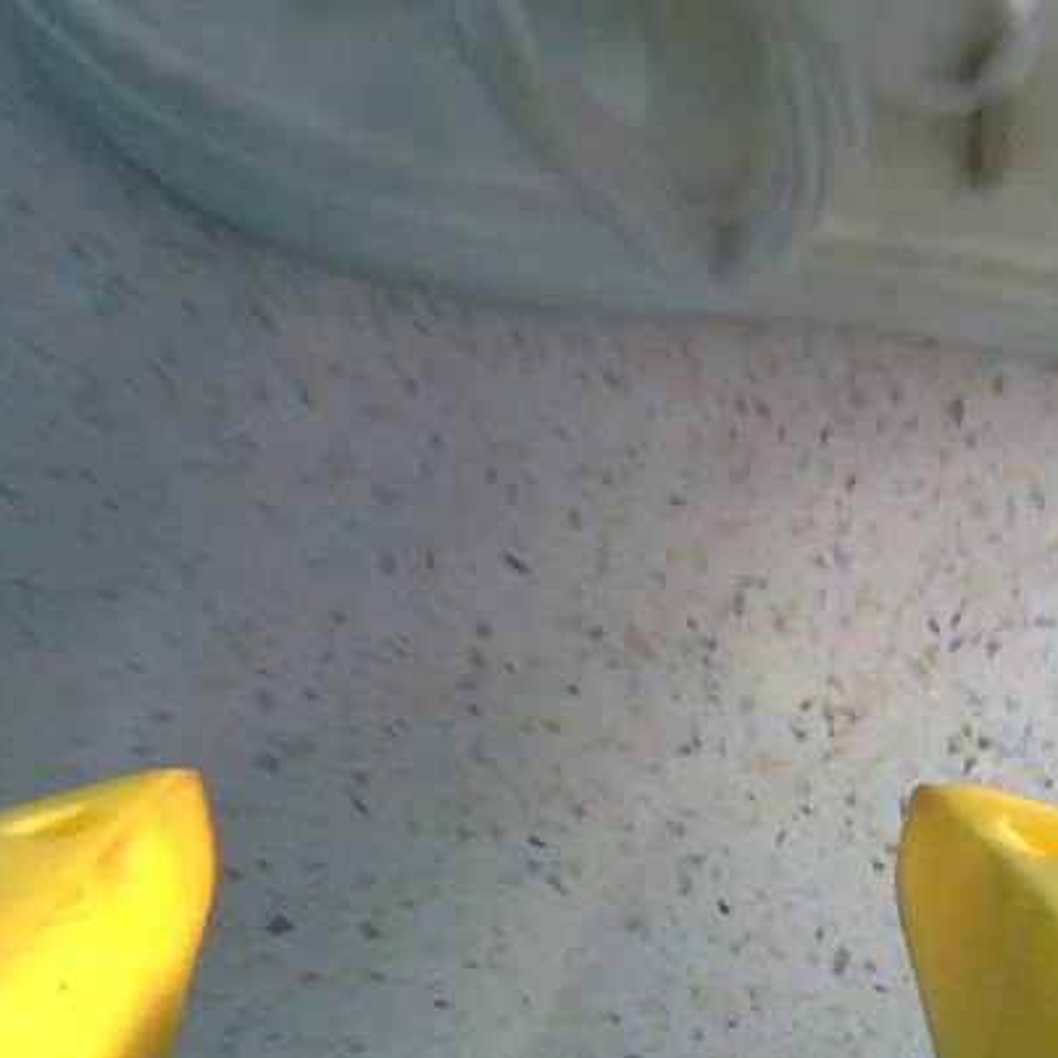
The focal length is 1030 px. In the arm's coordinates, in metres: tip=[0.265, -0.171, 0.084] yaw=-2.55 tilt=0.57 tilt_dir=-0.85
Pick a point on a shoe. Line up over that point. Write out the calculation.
Shoe: at (975, 88)
Spot straight below the gripper: (594, 713)
Error right in the picture ~ 0.042 m
Error up in the picture ~ 0.073 m
Picture right, in the arm's axes = (cos(yaw), sin(yaw)) = (cos(-2.55), sin(-2.55)) = (-0.830, -0.558)
Picture up, in the arm's axes = (-sin(yaw), cos(yaw)) = (0.558, -0.830)
Move = error right * picture right + error up * picture up = 0.042 * (-0.830, -0.558) + 0.073 * (0.558, -0.830) = (0.006, -0.084) m
Goal = tip + move = (0.265, -0.171) + (0.006, -0.084) = (0.271, -0.255) m
Length of the move = sqrt(0.006**2 + (-0.084)**2) = 0.084 m
Lined up before moving (within 0.02 m)? 0.084 >= 0.02, so no
